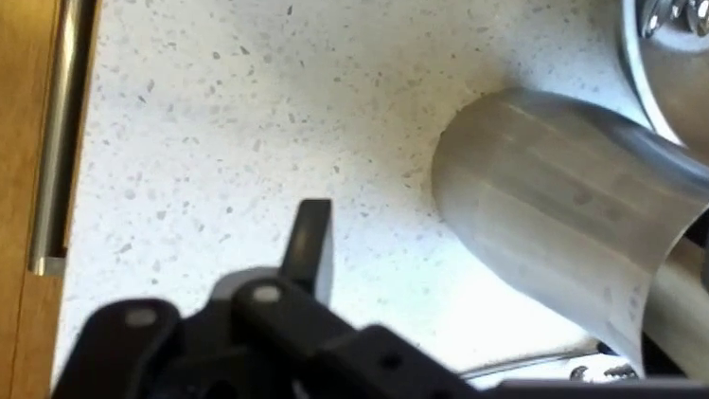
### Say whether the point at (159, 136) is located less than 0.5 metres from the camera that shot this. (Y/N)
Y

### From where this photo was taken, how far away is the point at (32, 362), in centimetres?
around 128.5 centimetres

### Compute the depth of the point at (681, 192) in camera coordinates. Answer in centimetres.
around 20.0 centimetres

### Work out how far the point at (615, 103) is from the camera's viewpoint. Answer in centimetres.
around 34.7 centimetres

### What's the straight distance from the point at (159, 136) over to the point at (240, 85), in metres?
around 0.040 metres

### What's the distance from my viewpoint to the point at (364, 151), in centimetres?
around 31.8 centimetres

